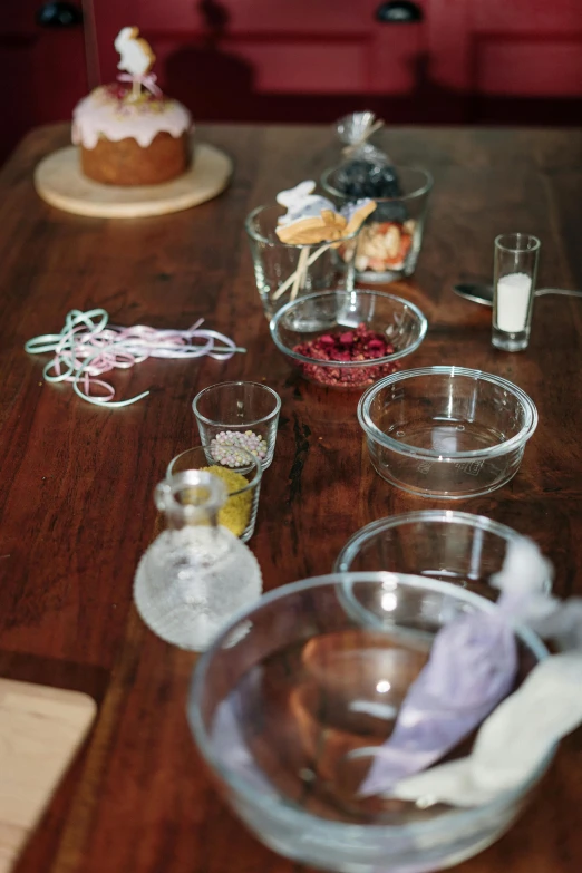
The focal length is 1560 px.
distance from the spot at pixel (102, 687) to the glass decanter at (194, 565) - 0.101m.
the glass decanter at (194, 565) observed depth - 1.054m.
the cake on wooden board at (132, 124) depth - 1.732m.
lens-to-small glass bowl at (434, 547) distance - 1.123m.
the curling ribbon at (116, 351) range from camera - 1.423m.
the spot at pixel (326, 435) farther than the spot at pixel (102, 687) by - 0.251m.
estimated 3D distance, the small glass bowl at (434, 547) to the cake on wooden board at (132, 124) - 0.794m.
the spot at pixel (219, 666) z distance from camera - 0.975m.
